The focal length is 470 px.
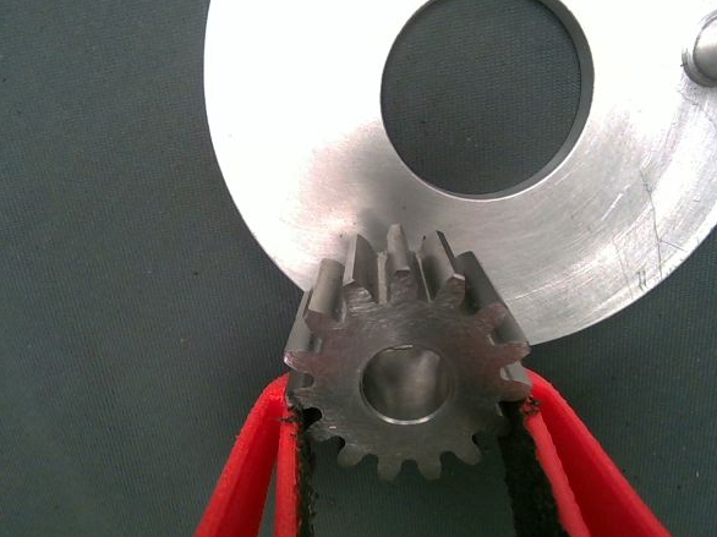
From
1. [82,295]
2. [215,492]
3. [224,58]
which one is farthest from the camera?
[82,295]

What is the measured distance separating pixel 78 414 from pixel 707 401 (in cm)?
19.7

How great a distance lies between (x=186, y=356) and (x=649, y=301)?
137 mm

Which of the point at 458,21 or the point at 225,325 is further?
the point at 225,325

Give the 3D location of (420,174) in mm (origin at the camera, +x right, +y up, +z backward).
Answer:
(16, 25, -125)

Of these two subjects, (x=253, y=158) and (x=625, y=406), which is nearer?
(x=253, y=158)

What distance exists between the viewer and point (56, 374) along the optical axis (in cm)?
14.6

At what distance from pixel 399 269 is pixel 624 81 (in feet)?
0.264

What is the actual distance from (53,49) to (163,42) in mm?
29

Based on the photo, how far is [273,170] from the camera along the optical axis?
12.0 centimetres

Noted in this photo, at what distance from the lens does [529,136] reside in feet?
0.396

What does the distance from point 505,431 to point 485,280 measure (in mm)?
26

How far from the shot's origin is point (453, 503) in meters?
0.156

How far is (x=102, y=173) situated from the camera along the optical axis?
5.01 inches

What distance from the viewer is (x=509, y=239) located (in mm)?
124

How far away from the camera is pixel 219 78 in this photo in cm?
11.3

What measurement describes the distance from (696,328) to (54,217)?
0.612 feet

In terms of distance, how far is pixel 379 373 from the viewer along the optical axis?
0.277 ft

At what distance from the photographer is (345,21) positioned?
10.9cm

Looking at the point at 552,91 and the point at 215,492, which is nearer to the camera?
the point at 215,492

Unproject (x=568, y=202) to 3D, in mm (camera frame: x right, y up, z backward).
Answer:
(54, 17, -120)

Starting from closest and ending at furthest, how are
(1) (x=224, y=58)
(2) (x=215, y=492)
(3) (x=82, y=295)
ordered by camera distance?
(2) (x=215, y=492) < (1) (x=224, y=58) < (3) (x=82, y=295)

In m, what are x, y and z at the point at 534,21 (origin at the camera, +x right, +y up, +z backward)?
(0.042, 0.060, -0.113)
